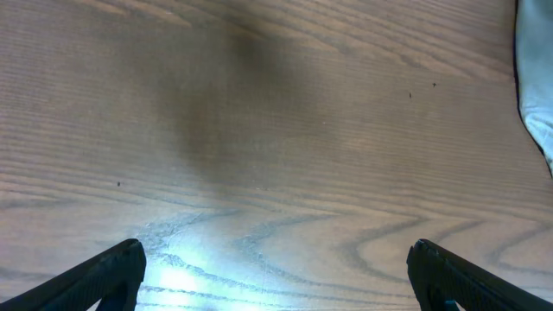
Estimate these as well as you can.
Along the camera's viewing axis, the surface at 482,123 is 35.2 cm out.
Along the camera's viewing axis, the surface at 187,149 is 27.2 cm out.
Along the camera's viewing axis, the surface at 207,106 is 27.9 cm out.
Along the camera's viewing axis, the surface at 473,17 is 36.1 cm out.
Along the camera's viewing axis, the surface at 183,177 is 26.9 cm out.
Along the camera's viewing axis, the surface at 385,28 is 33.0 cm out.
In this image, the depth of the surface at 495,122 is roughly 35.7 cm.
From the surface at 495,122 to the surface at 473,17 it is 13.9 cm.
